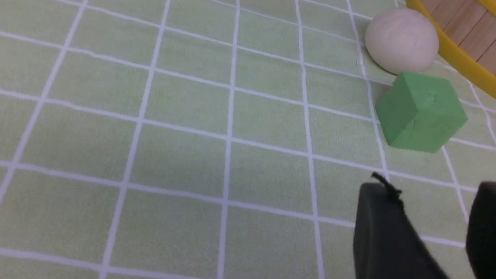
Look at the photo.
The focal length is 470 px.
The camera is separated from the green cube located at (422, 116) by 28 centimeters.
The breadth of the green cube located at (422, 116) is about 5 centimeters.
